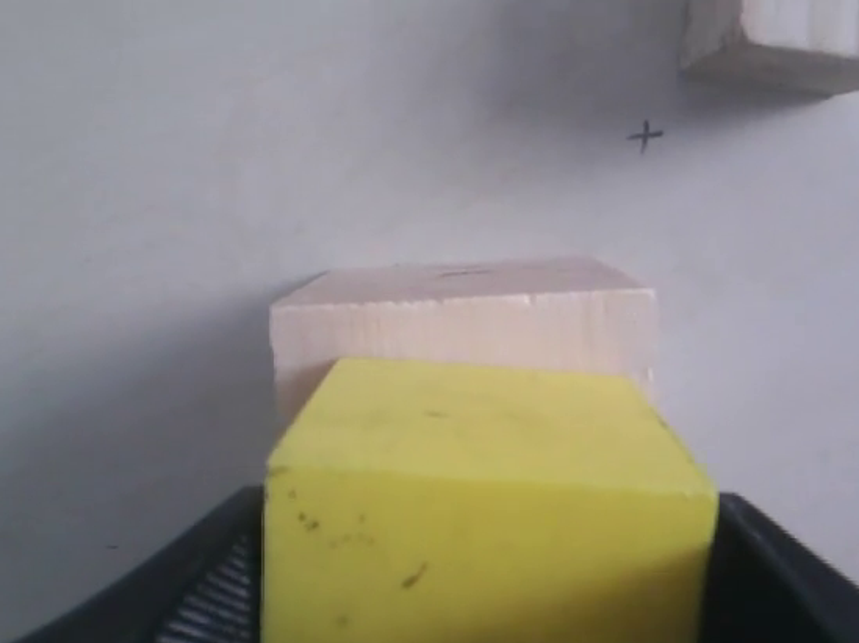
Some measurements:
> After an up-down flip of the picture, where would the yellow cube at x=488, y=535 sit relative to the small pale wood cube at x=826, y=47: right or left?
left
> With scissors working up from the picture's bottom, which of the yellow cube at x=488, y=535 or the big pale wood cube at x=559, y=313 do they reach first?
the yellow cube
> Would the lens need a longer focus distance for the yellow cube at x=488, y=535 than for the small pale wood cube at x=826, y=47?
no
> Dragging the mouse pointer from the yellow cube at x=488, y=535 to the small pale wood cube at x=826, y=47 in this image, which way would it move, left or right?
right
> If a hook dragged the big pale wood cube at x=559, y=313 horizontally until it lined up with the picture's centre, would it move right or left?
left
